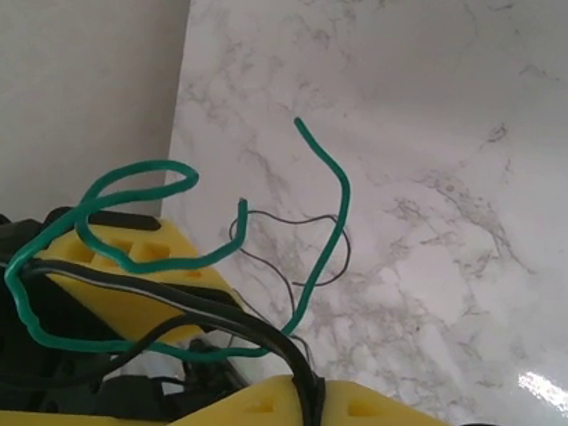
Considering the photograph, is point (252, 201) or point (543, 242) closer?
point (543, 242)

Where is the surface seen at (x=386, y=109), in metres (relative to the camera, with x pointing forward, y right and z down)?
(0.375, 0.071, -0.071)

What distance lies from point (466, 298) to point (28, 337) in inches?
9.11

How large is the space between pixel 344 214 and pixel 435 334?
112 mm

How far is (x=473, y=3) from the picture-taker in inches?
12.38

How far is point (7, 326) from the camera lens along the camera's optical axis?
0.185 meters

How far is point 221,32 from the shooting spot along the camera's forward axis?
1.911 feet

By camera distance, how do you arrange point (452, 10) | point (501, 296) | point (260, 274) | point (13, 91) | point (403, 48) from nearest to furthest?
point (501, 296), point (452, 10), point (403, 48), point (260, 274), point (13, 91)

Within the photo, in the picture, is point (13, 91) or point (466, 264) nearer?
point (466, 264)

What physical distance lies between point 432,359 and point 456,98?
0.528 feet

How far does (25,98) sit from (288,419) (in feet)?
2.181

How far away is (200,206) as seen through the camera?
0.619m

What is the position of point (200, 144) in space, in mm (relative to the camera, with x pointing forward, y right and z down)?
(621, -92, -77)

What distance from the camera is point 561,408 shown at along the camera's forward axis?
0.886 ft

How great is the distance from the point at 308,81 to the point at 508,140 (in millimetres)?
199

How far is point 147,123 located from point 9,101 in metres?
0.164

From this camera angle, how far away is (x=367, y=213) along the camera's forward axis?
39.1 cm

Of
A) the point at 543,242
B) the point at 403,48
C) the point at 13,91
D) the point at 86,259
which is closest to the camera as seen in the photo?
the point at 86,259

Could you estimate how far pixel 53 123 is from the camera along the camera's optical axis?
26.42 inches

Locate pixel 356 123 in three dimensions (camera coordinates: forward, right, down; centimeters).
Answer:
(40.2, 5.3, -6.6)

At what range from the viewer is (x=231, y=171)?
56.0 cm

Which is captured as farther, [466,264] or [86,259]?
[466,264]

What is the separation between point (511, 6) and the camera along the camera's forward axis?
11.58 inches
